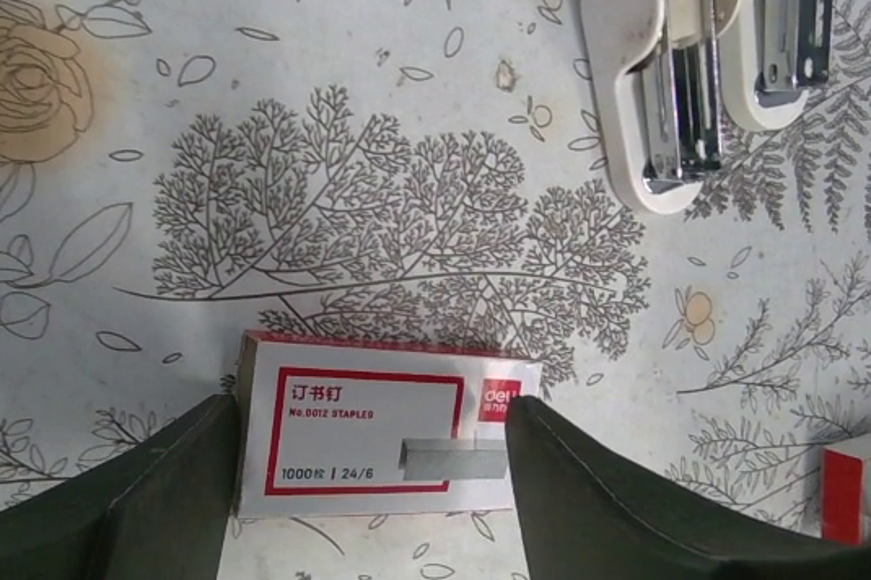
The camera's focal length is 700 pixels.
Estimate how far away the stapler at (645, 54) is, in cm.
16.4
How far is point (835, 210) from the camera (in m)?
0.223
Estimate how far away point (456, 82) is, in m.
0.164
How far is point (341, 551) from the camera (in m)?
0.169
